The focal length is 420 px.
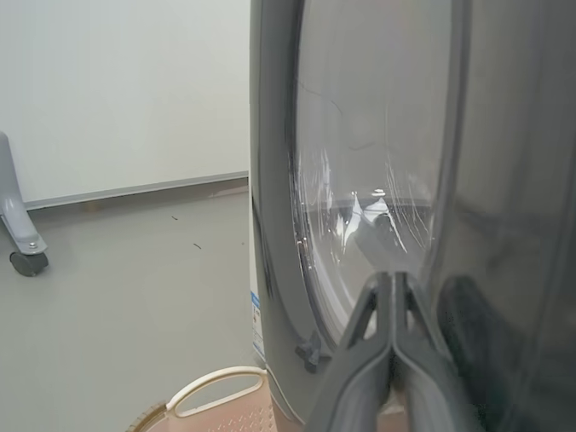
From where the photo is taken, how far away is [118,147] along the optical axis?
1014 millimetres

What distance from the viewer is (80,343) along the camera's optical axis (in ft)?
2.563

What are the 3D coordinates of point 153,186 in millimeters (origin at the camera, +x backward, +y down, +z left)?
(-1068, -62, 302)

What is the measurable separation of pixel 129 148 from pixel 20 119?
0.625 ft

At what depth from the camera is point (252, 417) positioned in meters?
0.459

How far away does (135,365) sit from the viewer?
72.5 centimetres

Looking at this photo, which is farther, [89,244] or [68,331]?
[89,244]

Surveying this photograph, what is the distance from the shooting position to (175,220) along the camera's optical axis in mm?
1148

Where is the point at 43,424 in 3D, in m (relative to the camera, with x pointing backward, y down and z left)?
(-0.607, 0.287, 0.335)

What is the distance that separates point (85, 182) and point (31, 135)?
0.122 metres

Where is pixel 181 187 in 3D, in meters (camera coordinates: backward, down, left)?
(-1.132, -0.066, 0.256)

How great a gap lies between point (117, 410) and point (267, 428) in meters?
0.279

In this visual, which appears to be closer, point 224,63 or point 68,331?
point 68,331

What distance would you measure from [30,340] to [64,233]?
1.201 feet

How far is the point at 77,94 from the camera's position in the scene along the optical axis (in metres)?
0.957

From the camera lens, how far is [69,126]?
3.160 feet

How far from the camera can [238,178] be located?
1.161 metres

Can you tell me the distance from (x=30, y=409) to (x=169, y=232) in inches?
21.21

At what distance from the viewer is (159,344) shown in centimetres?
77.9

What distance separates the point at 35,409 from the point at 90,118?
57.7 centimetres
